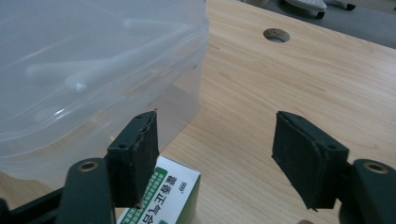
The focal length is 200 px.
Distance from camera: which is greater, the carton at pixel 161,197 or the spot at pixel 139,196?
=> The carton at pixel 161,197.
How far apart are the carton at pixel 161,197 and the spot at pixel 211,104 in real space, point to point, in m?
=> Approx. 0.180 meters.
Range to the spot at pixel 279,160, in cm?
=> Approx. 9.9 centimeters.
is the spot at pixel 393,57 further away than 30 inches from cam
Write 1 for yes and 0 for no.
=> 0
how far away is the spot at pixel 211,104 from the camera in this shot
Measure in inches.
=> Approx. 10.8 inches.
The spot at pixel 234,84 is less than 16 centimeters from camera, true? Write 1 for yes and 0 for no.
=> 0
